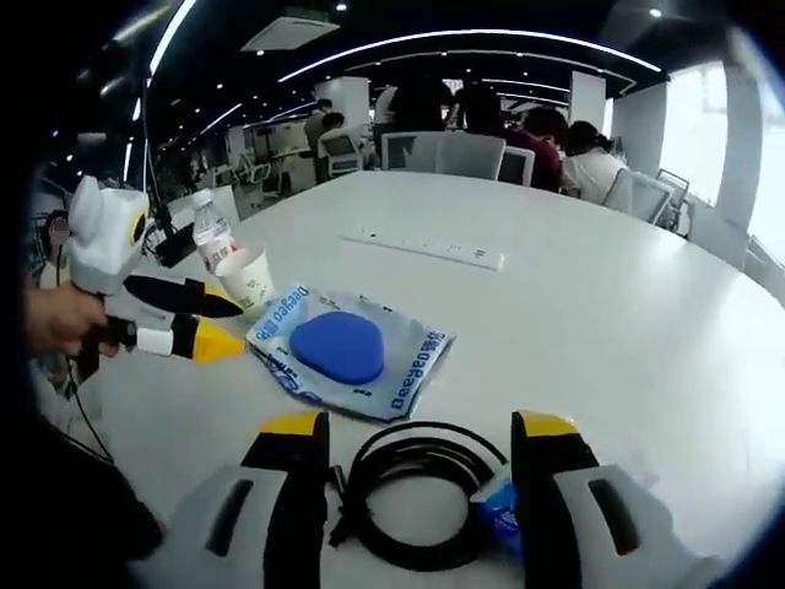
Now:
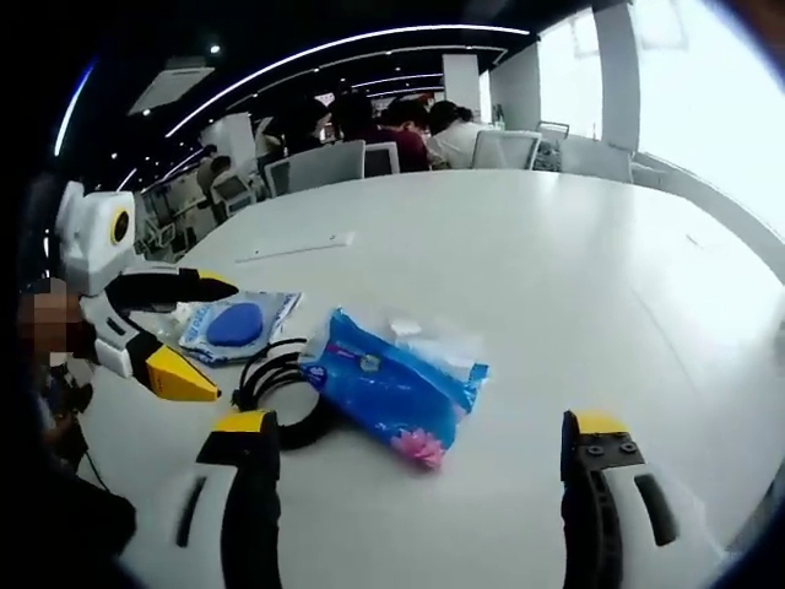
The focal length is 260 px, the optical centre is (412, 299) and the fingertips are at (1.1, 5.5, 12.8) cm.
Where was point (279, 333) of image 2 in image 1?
[421, 401]
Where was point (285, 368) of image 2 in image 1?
[419, 458]
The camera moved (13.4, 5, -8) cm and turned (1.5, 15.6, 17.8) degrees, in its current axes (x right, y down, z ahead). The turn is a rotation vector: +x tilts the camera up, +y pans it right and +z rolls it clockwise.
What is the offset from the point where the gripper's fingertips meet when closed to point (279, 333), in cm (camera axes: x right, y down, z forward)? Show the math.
Same point in image 1: (421, 401)
Lens distortion: too large to triangulate
Estimated depth ≈ 29.6 cm
Right of the camera ≈ -17.0 cm
Down from the camera ≈ 4.3 cm
From the fingertips = (right, down, depth) - fingertips = (-17.0, 4.3, 29.6) - (1.1, 5.5, 12.8) = (-18.1, -1.2, 16.8) cm
Is that point where the fingertips would close? no
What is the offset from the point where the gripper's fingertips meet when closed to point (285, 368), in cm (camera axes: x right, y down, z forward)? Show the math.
Same point in image 1: (419, 458)
Lens distortion: too large to triangulate
Estimated depth ≈ 24.8 cm
Right of the camera ≈ -13.7 cm
Down from the camera ≈ 7.5 cm
From the fingertips = (right, down, depth) - fingertips = (-13.7, 7.5, 24.8) - (1.1, 5.5, 12.8) = (-14.8, 2.0, 12.0) cm
Is that point where the fingertips would close? no
